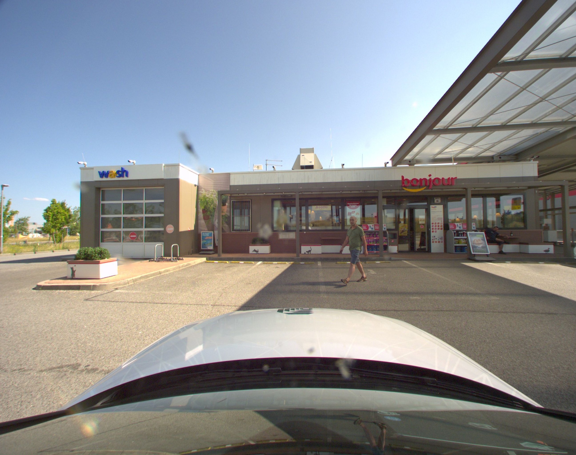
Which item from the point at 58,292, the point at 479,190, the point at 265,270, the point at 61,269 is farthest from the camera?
the point at 479,190

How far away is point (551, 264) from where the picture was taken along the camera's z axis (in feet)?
25.4

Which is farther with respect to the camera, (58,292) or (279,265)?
(279,265)

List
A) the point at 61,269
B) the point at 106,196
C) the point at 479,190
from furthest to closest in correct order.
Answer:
the point at 106,196
the point at 479,190
the point at 61,269

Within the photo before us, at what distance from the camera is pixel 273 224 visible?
1164cm

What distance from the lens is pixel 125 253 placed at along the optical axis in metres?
10.6

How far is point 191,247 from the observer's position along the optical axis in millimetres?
11125

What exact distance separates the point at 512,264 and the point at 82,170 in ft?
62.4

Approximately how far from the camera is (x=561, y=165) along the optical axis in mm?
14875

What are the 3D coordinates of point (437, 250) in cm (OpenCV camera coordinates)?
(724, 120, 1075)

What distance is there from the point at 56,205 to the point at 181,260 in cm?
2722

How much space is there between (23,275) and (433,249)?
53.2 feet

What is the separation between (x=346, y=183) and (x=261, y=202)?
4.61 metres

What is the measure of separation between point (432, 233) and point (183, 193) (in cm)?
1249

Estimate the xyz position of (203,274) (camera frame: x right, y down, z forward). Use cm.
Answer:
(-292, 156, 712)

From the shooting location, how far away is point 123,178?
10.4 m

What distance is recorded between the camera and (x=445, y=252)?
34.6ft

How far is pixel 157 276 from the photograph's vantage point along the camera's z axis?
6.67 metres

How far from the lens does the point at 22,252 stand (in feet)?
51.3

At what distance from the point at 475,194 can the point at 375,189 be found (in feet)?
18.2

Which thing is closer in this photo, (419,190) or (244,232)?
(419,190)

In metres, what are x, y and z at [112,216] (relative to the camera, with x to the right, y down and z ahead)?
(-8.95, -0.49, 10.76)

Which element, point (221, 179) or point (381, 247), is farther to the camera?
point (221, 179)
